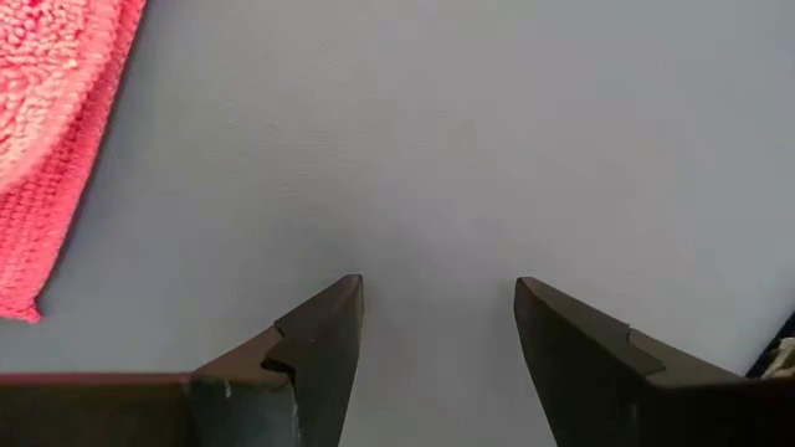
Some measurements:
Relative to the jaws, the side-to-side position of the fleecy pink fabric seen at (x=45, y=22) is 8.3 cm to the left.
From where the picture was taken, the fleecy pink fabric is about 8.3 cm away.
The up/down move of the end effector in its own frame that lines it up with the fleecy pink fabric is 6.6 cm up.
